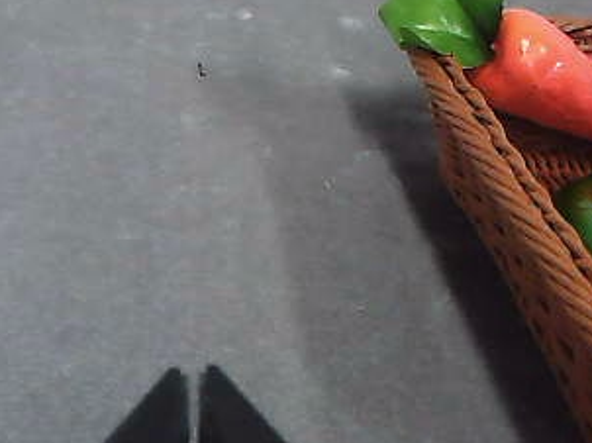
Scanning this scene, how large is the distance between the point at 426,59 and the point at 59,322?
179 mm

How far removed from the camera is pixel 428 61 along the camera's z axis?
364mm

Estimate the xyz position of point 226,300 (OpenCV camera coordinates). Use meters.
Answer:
(-0.025, 0.029, 0.324)

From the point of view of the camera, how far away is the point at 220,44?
0.50 m

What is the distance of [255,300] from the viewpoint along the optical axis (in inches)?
12.87

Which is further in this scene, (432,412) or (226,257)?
(226,257)

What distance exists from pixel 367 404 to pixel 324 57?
262 mm

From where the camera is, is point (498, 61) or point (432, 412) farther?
point (498, 61)

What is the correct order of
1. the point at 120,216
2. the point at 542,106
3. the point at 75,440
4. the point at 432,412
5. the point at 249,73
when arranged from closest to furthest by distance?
the point at 75,440 → the point at 432,412 → the point at 120,216 → the point at 542,106 → the point at 249,73

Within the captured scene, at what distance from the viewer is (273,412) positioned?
0.28 m

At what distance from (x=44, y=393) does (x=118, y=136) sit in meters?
0.16

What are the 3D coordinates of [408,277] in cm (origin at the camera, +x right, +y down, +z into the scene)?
(4.3, 2.1, 35.4)

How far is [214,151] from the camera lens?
0.41 meters

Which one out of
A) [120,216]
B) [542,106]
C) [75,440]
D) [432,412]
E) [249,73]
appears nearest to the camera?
[75,440]

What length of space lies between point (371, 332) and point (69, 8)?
30.1 cm

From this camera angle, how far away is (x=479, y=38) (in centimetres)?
37.6

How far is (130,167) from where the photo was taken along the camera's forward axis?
38.6 centimetres

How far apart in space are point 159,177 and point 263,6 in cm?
21.6

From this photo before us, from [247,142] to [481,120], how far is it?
12.6 cm

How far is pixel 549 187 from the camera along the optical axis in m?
0.40

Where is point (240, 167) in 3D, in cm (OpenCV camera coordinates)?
(-2.5, -2.4, 40.0)

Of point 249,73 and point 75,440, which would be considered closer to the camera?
point 75,440

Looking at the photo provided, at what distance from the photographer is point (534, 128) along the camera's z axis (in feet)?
1.38
